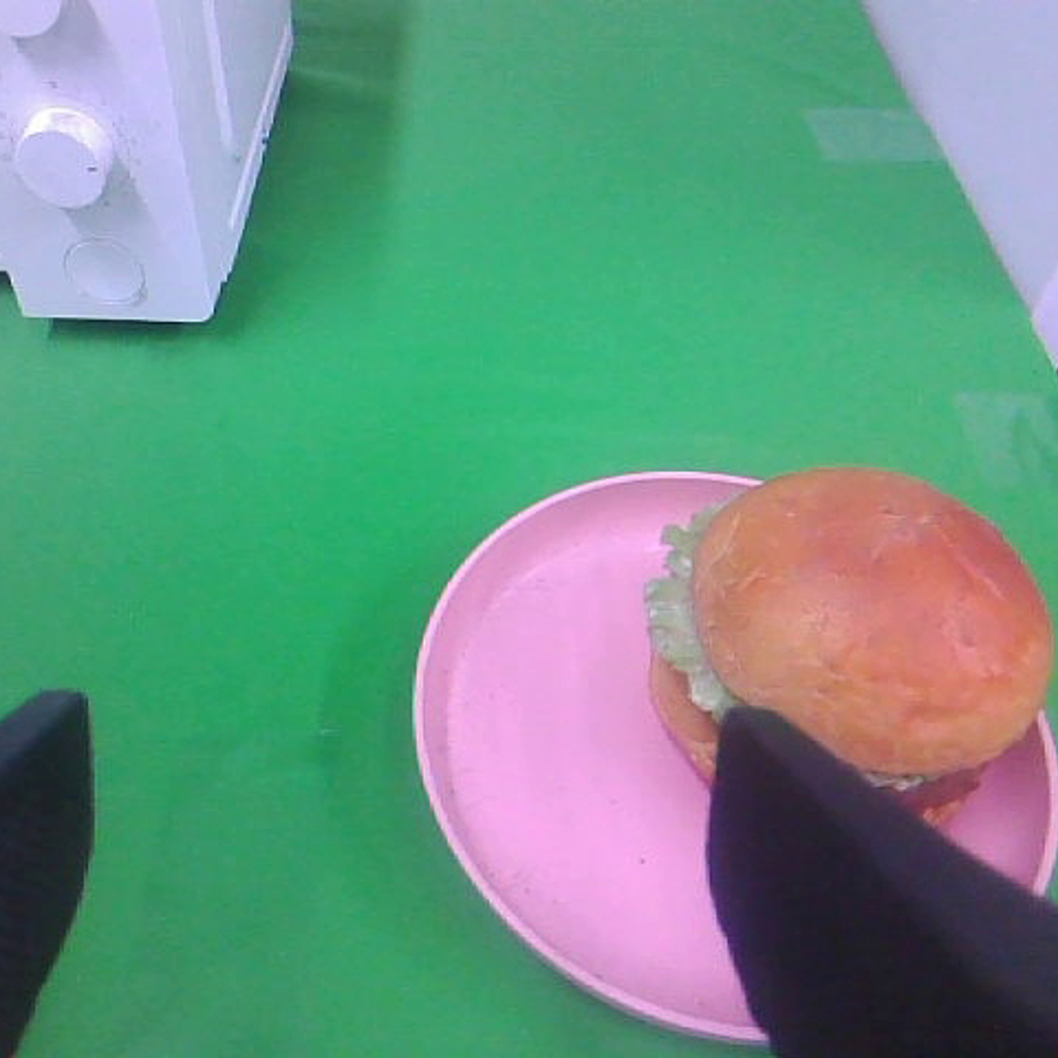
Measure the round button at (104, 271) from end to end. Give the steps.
Actual size ≈ 3.3 cm
Opposite edges: (67, 271), (142, 271)
Apparent size = 142 − 67 = 75 px
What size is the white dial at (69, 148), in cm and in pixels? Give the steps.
Actual size ≈ 3.8 cm
Opposite edges: (44, 200), (86, 115)
Apparent size = √((86 − 44)² + (200 − 115)²) = 95 px
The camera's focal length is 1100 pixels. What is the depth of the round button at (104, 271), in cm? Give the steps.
Depth = focal length × actual size / apparent size = 1100 × 3.3 / 75 = 48.4 cm
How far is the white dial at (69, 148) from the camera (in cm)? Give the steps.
Depth = focal length × actual size / apparent size = 1100 × 3.8 / 95 = 44.0 cm
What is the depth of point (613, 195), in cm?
59.4
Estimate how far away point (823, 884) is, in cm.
9.6
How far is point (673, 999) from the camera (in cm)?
32.0
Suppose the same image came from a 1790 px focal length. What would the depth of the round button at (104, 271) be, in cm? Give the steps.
Depth = focal length × actual size / apparent size = 1790 × 3.3 / 75 = 78.8 cm
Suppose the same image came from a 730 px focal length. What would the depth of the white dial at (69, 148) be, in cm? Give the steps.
Depth = focal length × actual size / apparent size = 730 × 3.8 / 95 = 29.2 cm
